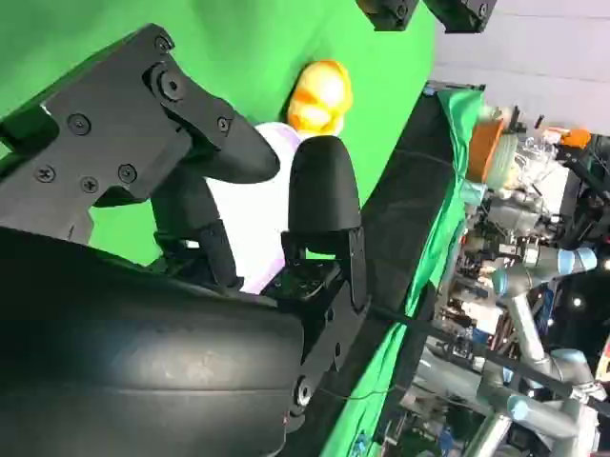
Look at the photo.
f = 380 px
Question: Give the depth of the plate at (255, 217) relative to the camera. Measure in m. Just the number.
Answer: 0.384

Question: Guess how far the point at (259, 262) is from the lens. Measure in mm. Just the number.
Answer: 412

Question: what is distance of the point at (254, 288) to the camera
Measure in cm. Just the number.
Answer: 41.4

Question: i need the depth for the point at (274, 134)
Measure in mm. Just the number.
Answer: 353

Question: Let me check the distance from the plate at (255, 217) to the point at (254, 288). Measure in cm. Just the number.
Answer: 8.3

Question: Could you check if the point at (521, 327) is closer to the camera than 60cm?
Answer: no

